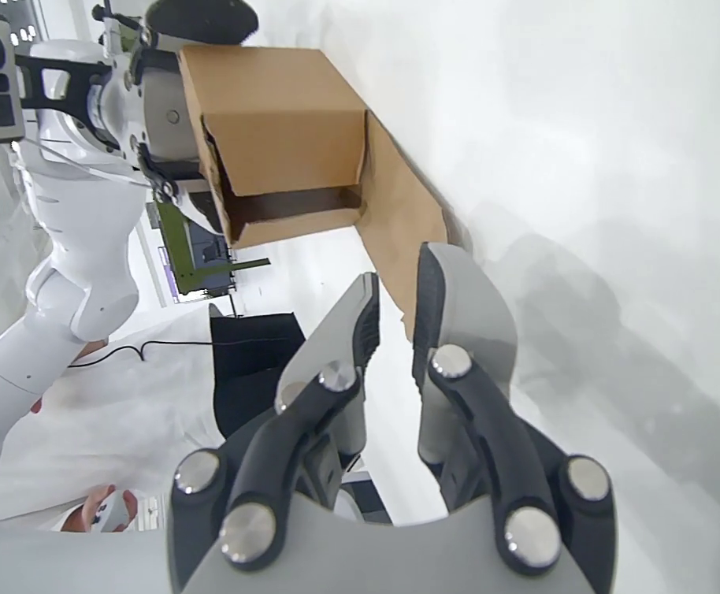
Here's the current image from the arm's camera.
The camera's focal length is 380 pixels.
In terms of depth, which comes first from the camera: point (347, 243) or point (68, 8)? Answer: point (347, 243)
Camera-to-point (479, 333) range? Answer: 9.1 centimeters
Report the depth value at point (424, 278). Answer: 10.7 centimeters
